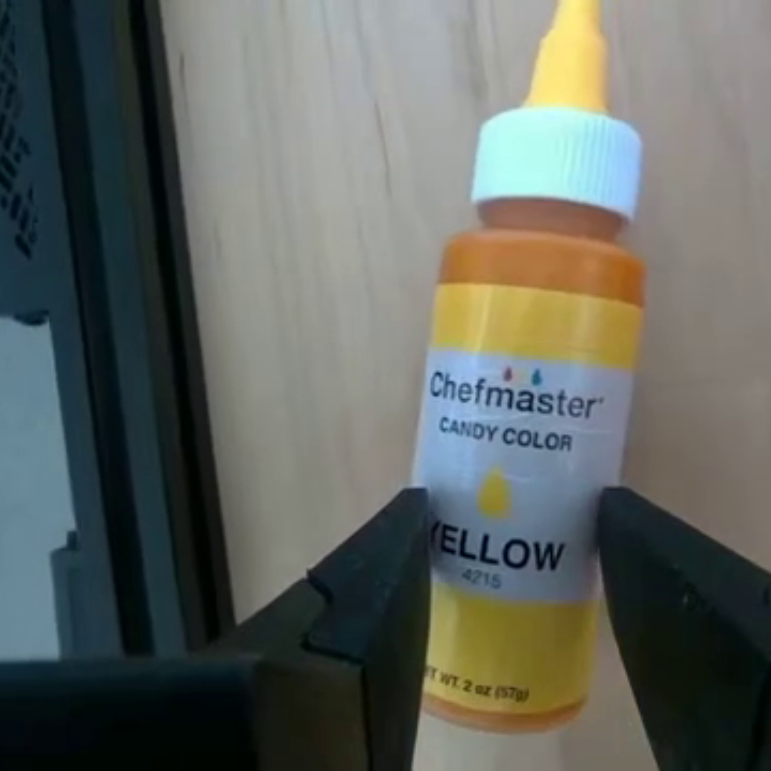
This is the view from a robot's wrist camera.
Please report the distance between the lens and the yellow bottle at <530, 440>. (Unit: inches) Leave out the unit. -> 4
